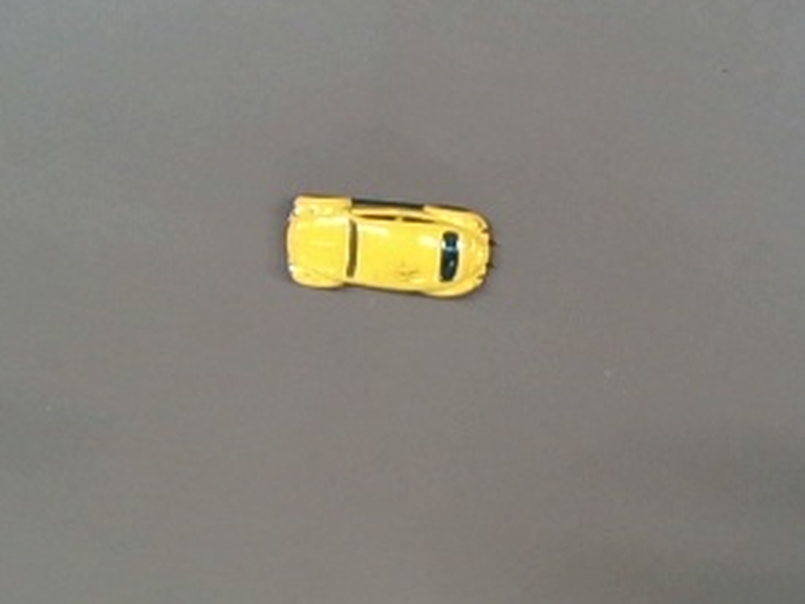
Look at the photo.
- the yellow beetle car width: 4.5 cm
- the yellow beetle car actual length: 11.0 cm
- distance from camera to the yellow beetle car: 53.1 cm
